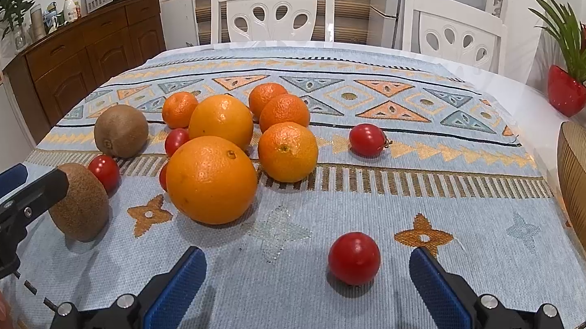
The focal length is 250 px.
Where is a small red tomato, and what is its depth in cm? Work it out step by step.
Position in the image: (355, 258)
Endpoints: (341, 281), (367, 235)
Apparent span = sqrt((367 - 341)^2 + (281 - 235)^2) = 53 px
Physical span ≈ 2.8 cm
Depth = focal length * physical span / apparent span = 250 * 2.8 / 53 = 13.2 cm
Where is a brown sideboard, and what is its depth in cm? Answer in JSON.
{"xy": [116, 38], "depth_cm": 98.5}
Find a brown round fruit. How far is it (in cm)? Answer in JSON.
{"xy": [121, 129], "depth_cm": 18.6}
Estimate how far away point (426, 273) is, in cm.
9.1
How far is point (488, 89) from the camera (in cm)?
39.9
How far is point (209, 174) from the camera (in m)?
0.131
